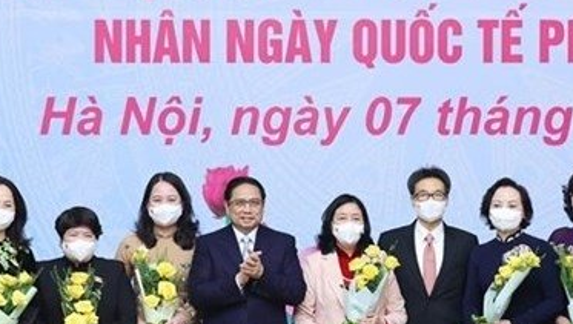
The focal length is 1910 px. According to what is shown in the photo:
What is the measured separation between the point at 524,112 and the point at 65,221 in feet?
6.78

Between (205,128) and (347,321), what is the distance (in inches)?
51.0

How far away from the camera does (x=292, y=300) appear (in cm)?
696

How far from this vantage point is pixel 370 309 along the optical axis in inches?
272

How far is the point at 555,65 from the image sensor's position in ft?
26.0

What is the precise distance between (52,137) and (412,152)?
1.48 meters

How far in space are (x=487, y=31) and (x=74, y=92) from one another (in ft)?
5.64

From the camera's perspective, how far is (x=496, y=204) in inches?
283

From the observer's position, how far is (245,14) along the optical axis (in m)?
7.87

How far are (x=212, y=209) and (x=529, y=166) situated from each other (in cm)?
135

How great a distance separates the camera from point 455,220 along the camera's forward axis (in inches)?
307

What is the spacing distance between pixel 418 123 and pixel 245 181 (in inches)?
44.5

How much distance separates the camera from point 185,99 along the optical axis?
7.84 m

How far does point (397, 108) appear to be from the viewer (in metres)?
7.90

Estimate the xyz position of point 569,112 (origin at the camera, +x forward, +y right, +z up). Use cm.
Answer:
(793, 117, 20)

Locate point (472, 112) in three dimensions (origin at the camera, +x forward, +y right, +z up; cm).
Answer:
(790, 77, 20)

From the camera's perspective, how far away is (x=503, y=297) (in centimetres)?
687

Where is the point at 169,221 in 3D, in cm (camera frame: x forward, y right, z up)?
(710, -43, -22)
